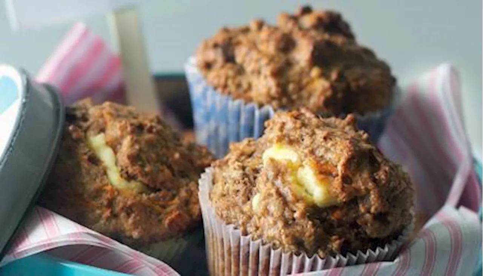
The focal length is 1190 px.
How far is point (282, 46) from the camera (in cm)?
44.2
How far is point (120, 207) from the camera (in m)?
0.365
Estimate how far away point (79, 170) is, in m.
0.373
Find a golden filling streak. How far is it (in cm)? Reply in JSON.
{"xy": [302, 175], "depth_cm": 34.3}
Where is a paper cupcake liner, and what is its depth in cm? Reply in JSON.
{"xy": [246, 116], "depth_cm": 43.9}
